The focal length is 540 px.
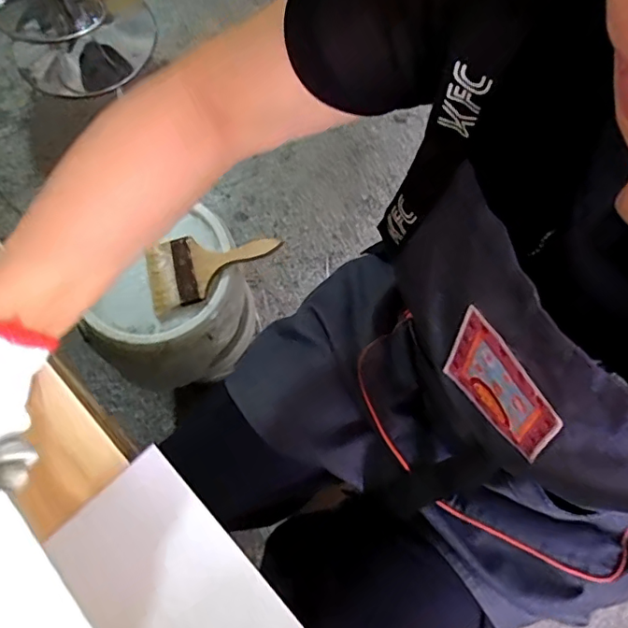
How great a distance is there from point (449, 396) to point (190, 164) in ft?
0.966

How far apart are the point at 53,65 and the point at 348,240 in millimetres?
958

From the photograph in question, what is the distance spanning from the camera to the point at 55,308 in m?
0.319

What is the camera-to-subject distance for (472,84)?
25.3 cm

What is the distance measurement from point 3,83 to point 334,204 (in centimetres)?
93.9

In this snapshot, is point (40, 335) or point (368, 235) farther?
point (368, 235)

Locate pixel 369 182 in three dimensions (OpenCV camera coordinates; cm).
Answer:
(13.9, -32.8, 134.0)

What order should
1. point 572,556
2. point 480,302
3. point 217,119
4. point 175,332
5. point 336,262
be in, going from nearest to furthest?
point 480,302
point 217,119
point 572,556
point 175,332
point 336,262

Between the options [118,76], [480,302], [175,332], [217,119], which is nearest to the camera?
[480,302]

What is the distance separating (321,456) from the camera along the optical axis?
50.1 centimetres

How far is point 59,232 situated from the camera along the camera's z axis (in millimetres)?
310

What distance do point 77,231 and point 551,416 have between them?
0.283 metres

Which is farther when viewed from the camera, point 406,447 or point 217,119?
point 406,447

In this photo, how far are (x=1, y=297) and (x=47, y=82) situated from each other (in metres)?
1.495

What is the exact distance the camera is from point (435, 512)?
1.553 feet

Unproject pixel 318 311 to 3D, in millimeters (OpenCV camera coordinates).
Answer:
(4, -2, 555)

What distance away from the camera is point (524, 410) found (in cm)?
30.0

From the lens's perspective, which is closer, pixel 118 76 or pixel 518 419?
pixel 518 419

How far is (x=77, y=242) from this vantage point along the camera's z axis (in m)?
0.317

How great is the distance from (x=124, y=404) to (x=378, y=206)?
2.567ft

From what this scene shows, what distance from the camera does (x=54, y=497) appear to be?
402 mm

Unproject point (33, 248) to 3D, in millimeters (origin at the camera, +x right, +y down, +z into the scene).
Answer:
(-159, -37, 305)

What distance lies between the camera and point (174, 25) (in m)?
1.484
